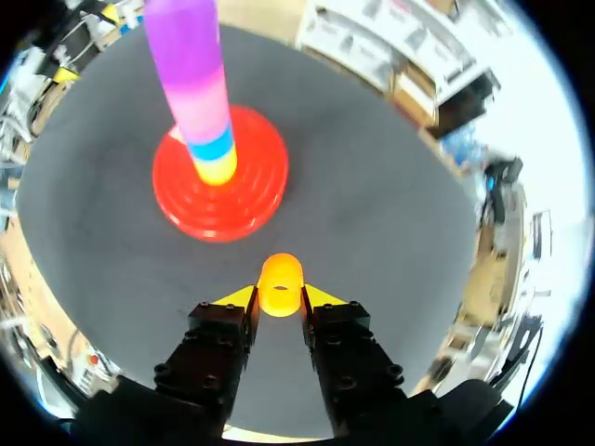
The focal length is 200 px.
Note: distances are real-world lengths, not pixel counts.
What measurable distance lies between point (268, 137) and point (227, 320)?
217 mm

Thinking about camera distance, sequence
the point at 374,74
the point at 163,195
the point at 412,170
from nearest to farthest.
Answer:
the point at 163,195 < the point at 412,170 < the point at 374,74

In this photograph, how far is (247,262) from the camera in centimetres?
23.1

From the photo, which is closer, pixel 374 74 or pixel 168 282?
pixel 168 282

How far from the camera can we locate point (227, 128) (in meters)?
0.147

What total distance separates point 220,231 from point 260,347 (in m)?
0.162

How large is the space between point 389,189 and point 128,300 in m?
0.429

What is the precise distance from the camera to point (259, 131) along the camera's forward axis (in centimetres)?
23.3

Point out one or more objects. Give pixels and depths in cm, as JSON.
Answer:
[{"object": "orange cylinder", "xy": [280, 283], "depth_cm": 10.6}]

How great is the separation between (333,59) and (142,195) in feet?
5.290

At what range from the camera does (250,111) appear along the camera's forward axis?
247mm

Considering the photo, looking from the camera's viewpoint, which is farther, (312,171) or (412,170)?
(412,170)

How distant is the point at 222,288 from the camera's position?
0.220 m

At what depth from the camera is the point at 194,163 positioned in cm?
17.8

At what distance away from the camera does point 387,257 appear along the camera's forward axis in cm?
27.4

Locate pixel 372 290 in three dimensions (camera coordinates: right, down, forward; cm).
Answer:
(12.9, 11.1, 26.2)

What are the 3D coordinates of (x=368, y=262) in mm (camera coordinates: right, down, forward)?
(120, 67, 266)

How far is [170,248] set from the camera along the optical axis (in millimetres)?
211
